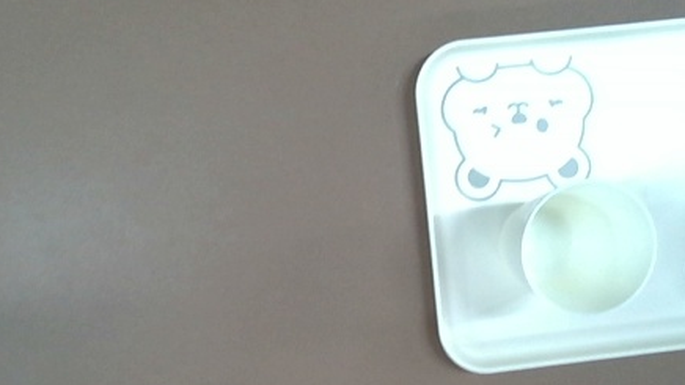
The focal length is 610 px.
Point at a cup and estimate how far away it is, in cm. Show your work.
Pixel: (582, 244)
Opposite edges: (554, 190), (610, 308)
Size in pixels = sqrt((610 - 554)**2 + (308 - 190)**2) = 131 px
True size ~ 8.8 cm
Distance from the camera = focal length * true size / size in pixels = 610 * 8.8 / 131 = 41.0 cm
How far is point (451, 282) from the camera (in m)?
0.419
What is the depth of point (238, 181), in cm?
41.0
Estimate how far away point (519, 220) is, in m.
0.403
